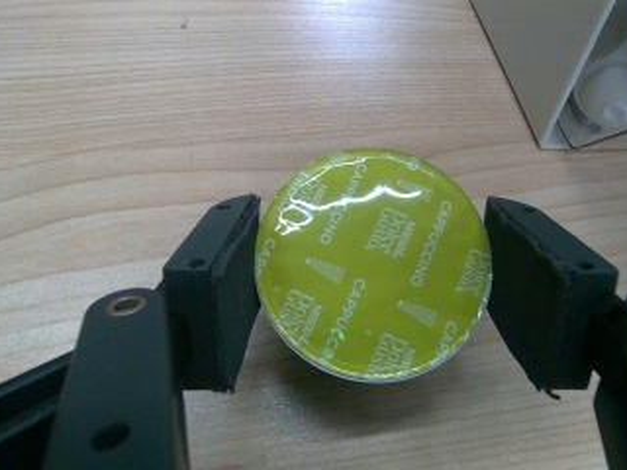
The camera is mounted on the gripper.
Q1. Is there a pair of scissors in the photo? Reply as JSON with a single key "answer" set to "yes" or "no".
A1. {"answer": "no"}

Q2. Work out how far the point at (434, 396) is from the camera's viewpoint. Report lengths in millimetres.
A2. 114 millimetres

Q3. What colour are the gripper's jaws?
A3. Black

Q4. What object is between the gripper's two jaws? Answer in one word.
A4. Capsule

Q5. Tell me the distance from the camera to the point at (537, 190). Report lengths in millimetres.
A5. 149 millimetres

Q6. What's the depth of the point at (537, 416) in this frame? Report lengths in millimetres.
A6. 111 millimetres

